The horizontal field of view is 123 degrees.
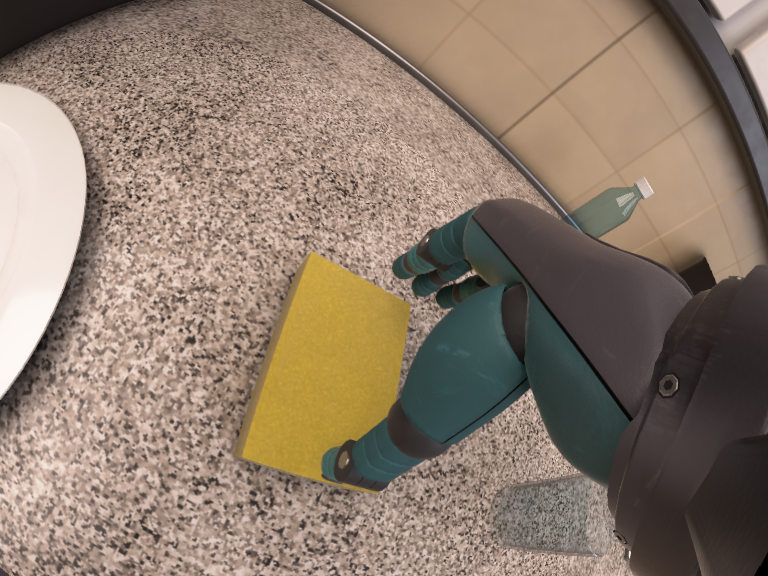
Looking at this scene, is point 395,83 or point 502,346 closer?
point 502,346

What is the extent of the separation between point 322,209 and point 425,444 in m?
0.219

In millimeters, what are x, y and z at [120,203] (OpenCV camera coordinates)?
(-168, -54, 181)

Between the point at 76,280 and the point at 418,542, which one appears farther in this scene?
the point at 418,542

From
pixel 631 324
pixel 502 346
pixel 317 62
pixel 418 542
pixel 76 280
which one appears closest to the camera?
pixel 631 324

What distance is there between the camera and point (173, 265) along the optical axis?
190 mm

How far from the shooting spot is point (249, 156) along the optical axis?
0.256 m

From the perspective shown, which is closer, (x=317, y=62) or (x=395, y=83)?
(x=317, y=62)

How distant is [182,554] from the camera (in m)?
0.126

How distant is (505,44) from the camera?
1.399ft

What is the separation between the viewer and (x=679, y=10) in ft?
0.808

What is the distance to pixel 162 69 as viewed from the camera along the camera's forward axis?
0.237 metres

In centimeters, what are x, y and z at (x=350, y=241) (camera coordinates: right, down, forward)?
(-2.6, -3.7, 27.9)

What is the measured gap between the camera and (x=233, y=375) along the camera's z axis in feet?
0.612

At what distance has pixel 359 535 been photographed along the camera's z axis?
0.183 metres

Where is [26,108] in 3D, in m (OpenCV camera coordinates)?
(-0.250, -0.126, 0.136)

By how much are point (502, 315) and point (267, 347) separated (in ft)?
0.529

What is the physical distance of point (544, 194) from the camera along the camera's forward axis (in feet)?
1.907

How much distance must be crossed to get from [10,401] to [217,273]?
5.89 inches

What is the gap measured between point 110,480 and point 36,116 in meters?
0.237

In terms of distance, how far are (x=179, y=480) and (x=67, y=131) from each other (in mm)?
227

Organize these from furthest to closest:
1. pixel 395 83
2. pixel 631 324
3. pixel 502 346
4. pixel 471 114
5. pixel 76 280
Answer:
1. pixel 471 114
2. pixel 395 83
3. pixel 76 280
4. pixel 502 346
5. pixel 631 324

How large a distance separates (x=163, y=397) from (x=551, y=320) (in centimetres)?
18.4
